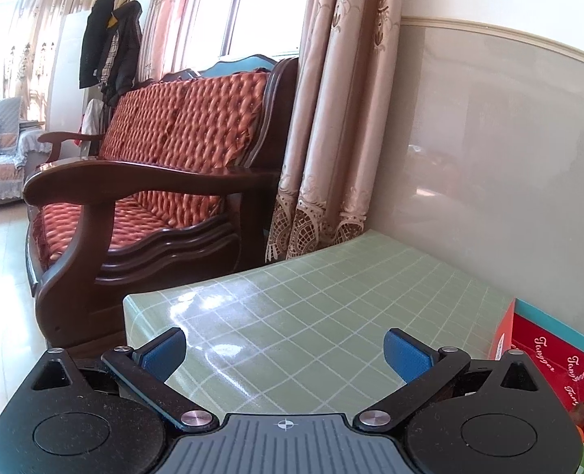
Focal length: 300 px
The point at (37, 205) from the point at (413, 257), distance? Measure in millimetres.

679 mm

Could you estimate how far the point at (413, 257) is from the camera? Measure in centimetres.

55.9 cm

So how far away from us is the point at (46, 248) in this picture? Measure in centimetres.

50.5 cm

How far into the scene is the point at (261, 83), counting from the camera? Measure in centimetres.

73.8 cm

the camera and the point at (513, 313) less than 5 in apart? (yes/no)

no

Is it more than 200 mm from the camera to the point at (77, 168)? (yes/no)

yes

